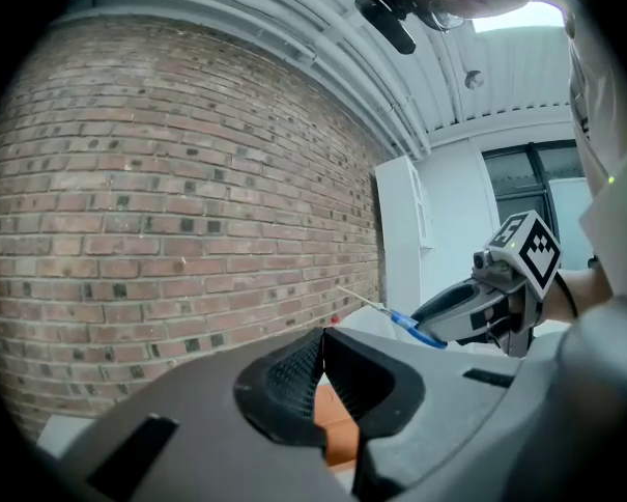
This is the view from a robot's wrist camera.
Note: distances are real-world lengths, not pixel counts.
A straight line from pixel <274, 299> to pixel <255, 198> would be 37.4 centimetres long.
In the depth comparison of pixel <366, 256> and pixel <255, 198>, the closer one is pixel <255, 198>.
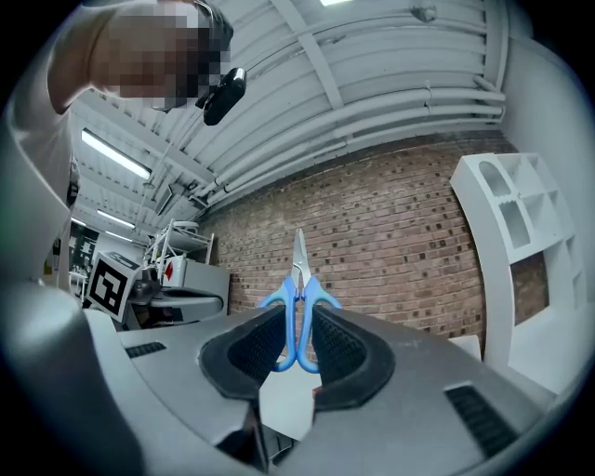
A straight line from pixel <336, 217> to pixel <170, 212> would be 306.5 centimetres long.
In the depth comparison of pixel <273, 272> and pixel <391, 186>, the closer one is pixel <391, 186>.
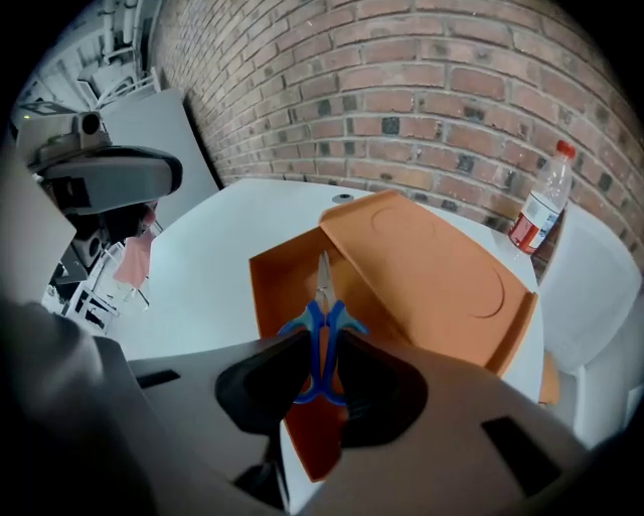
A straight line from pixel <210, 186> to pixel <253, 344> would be 125.1 centimetres long.
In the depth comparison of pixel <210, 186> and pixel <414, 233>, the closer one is pixel <414, 233>.
